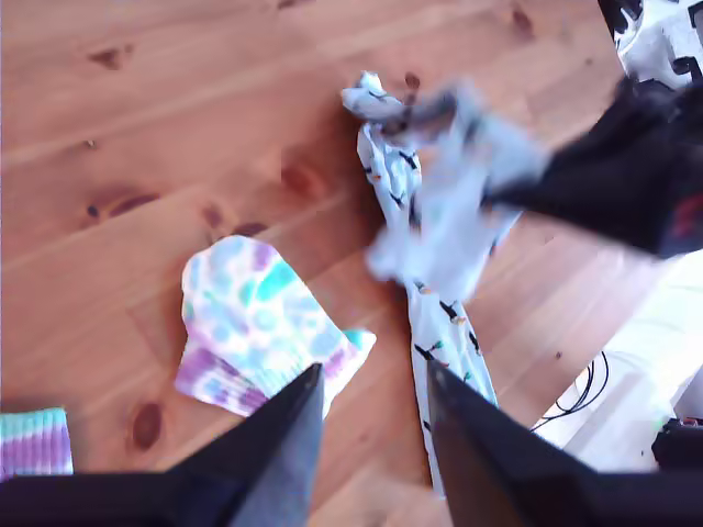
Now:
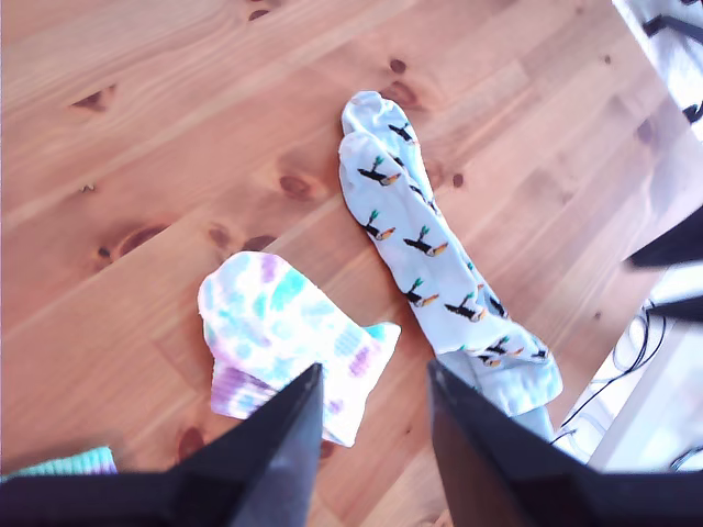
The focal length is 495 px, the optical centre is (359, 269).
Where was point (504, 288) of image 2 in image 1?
[477, 314]
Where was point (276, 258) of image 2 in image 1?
[269, 248]
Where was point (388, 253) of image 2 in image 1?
[372, 261]
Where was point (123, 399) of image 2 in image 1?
[87, 362]
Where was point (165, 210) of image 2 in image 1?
[162, 180]
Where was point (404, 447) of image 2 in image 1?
[356, 454]
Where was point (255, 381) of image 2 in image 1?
[225, 366]
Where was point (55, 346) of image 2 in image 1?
[27, 297]
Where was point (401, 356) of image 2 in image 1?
[372, 364]
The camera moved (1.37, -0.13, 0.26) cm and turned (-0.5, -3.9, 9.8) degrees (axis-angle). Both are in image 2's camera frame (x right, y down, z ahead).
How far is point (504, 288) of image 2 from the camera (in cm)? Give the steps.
Same point in image 1: (477, 314)
Lens distortion: small
Without the rotation = (477, 314) rotated by (0.5, 3.9, -9.8) degrees = (519, 286)
Parallax in x = 519 - 504 = 15 px
Pixels from centre = 519 - 359 = 160 px
Depth = (focal length * move right - pixels from centre * move ahead) / parallax = (495 * 1.37 - 160 * 0.26) / 15 = (678.15 - 41.6) / 15 = 636.55 / 15 = 42.4 cm
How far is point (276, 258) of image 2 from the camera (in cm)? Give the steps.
Same point in image 1: (269, 248)
Lens distortion: small
Without the rotation = (269, 248) rotated by (0.5, 3.9, -9.8) degrees = (301, 257)
Parallax in x = 301 - 276 = 25 px
Pixels from centre = 301 - 359 = -58 px
Depth = (focal length * move right - pixels from centre * move ahead) / parallax = (495 * 1.37 - (-58) * 0.26) / 25 = (678.15 - (-15.08)) / 25 = 693.23 / 25 = 27.7 cm
